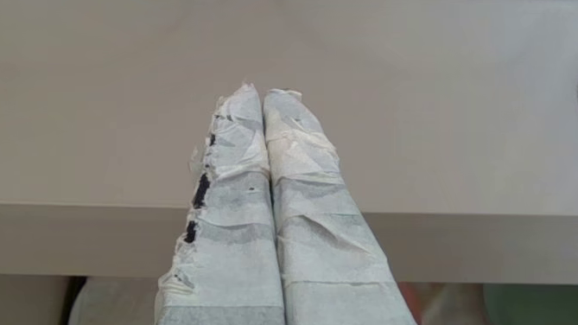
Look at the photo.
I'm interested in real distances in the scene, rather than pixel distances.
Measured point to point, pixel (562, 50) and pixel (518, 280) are 8.3 inches apart.
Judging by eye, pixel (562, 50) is 20.5 inches from the camera.
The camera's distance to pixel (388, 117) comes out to 17.0 inches.
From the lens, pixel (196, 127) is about 15.6 inches away.
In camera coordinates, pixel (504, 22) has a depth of 21.3 inches.
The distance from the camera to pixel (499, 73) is 19.2 inches.
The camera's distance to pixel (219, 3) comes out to 20.1 inches.
